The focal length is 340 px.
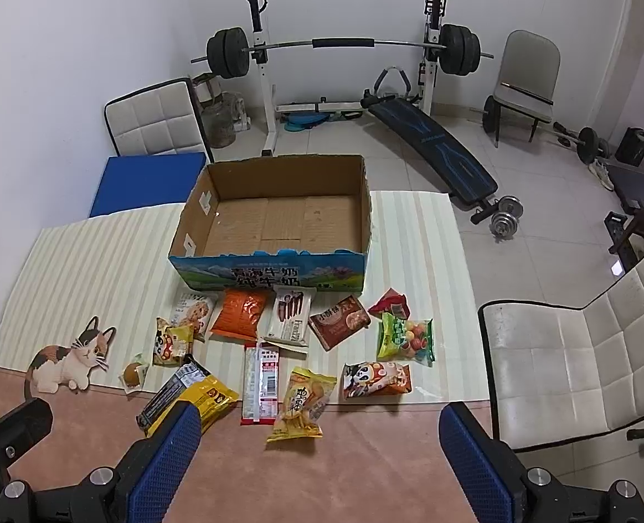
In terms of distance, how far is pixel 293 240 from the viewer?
0.658 metres

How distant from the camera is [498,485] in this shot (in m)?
0.065

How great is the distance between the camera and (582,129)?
1890mm

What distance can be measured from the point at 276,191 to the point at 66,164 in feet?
2.703

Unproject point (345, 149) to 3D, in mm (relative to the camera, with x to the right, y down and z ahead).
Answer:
(140, -691, 2012)

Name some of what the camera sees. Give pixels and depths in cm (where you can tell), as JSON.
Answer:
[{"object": "orange packet", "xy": [240, 314], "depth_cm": 54.7}, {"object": "yellow chip bag", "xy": [302, 406], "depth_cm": 42.9}, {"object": "panda packet", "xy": [377, 380], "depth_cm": 45.1}, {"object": "white chair", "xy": [593, 341], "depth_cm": 75.3}, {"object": "red-white bar pack", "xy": [262, 383], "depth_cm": 49.8}, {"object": "yellow-black bag", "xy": [189, 397]}]

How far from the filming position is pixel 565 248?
1.495 metres

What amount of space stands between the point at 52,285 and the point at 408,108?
1.979m

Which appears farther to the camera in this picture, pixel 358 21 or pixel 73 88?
pixel 358 21

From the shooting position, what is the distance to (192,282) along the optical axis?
1.923ft

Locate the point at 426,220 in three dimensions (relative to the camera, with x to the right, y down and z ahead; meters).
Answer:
(0.213, -0.088, 0.680)

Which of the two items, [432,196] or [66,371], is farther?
[432,196]

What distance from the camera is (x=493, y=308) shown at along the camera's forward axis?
33.33 inches

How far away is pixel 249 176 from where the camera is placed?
68.6cm

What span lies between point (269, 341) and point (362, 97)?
2039 millimetres

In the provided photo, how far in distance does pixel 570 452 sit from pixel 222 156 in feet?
7.913

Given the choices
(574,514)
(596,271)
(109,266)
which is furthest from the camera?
(596,271)

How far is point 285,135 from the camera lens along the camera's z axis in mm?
2147
